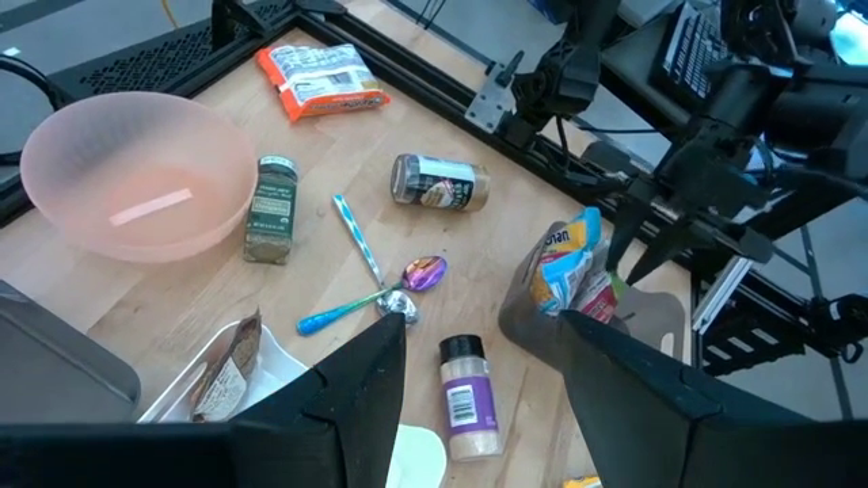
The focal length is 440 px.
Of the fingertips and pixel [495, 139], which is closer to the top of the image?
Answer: pixel [495, 139]
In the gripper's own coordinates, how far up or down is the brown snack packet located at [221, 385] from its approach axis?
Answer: down 5.0 inches
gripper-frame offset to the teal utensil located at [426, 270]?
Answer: left 0.9 inches; down 5.2 inches; forward 13.8 inches
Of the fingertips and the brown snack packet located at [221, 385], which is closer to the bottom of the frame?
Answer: the brown snack packet located at [221, 385]
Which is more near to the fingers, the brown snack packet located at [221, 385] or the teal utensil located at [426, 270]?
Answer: the brown snack packet
